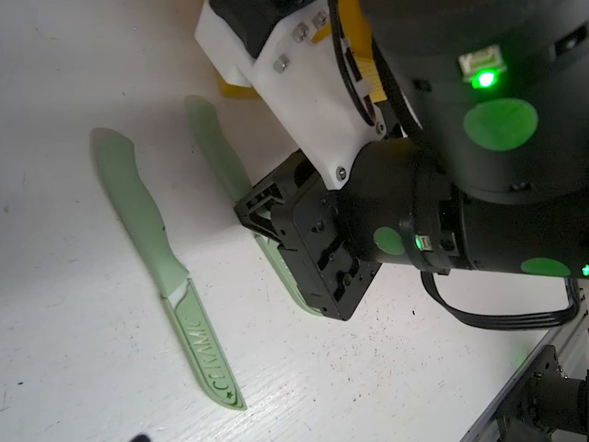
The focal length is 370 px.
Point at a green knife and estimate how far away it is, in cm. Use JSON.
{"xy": [112, 147], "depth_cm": 20.5}
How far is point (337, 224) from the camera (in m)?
0.178
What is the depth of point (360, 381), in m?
0.311
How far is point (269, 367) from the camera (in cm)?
25.6
